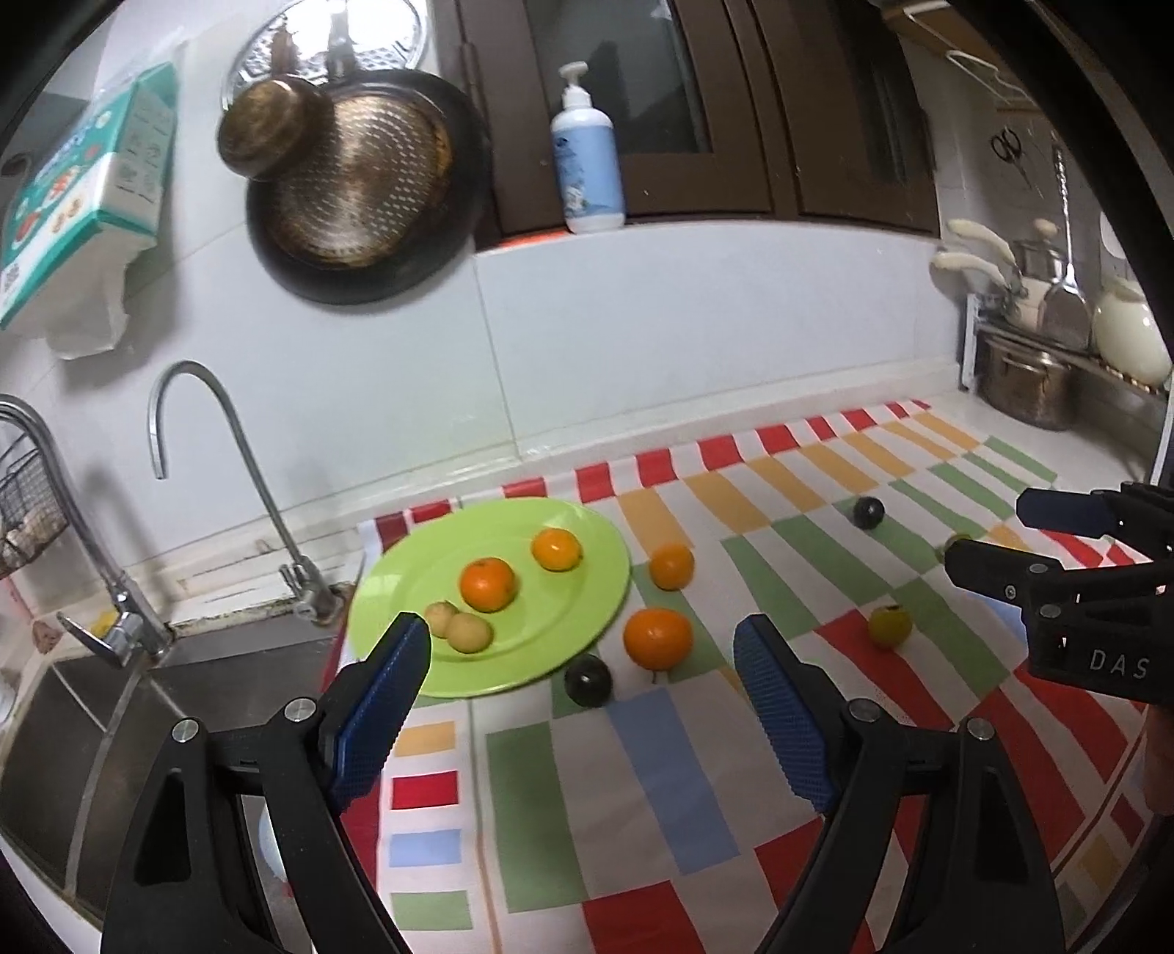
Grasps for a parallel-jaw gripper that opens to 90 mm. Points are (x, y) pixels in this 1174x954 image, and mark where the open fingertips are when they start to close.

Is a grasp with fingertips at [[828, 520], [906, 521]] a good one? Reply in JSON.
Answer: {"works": true}

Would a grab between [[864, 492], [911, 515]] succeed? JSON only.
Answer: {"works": false, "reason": "misses"}

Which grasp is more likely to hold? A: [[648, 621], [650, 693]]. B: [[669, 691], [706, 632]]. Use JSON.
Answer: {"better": "A", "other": "slips"}

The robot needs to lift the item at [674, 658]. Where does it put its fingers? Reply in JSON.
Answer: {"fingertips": [[607, 651], [713, 652]]}

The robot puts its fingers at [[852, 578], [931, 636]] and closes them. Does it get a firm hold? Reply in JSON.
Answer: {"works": false, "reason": "slips"}

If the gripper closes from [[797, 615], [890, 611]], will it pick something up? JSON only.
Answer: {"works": false, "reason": "slips"}

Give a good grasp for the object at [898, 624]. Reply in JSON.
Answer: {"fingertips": [[843, 617], [929, 653]]}

